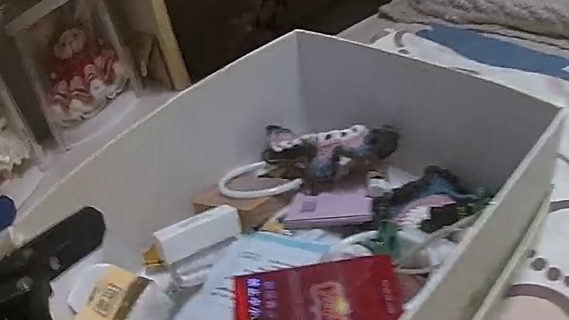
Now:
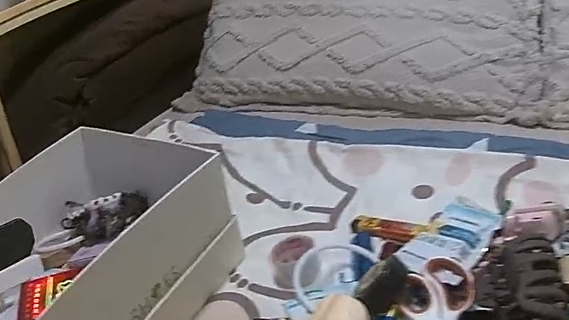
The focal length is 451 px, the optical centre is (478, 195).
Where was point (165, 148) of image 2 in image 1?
[460, 81]
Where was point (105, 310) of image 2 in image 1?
out of view
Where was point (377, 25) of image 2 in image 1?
out of view
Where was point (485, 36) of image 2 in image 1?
out of view
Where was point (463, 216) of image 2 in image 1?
out of view
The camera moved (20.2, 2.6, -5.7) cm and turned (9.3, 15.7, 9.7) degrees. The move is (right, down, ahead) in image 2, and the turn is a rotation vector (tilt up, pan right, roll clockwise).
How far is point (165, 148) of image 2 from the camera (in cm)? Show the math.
In image 1: (460, 81)
Lens distortion: too large to triangulate
Estimated depth ≈ 36.7 cm
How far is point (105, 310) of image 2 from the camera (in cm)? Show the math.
In image 1: out of view, so can't triangulate
Estimated depth ≈ 22.9 cm
